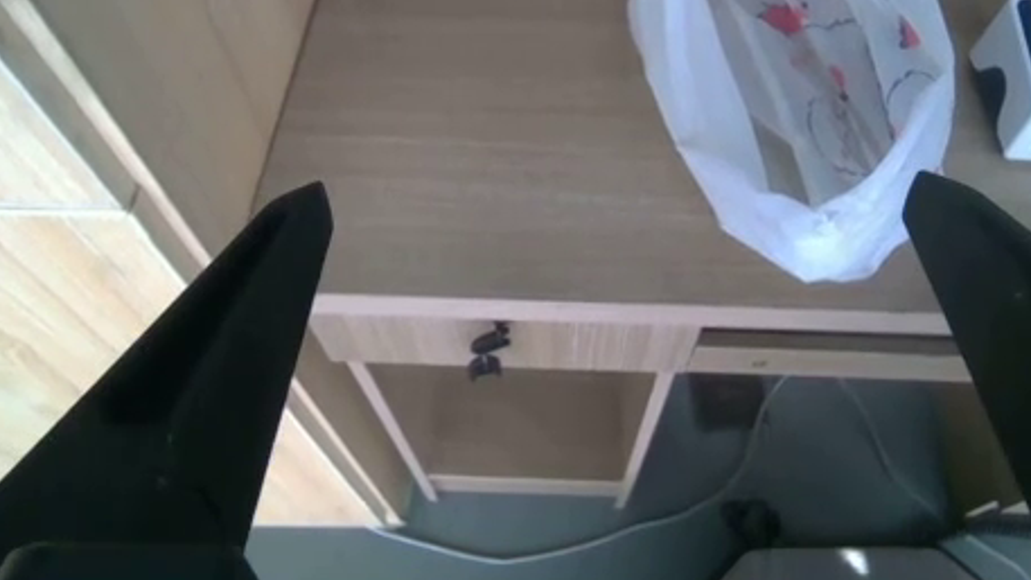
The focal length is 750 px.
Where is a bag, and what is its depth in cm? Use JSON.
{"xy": [788, 30], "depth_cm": 59.9}
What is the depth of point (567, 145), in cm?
55.3
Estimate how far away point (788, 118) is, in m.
0.535
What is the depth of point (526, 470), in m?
1.022
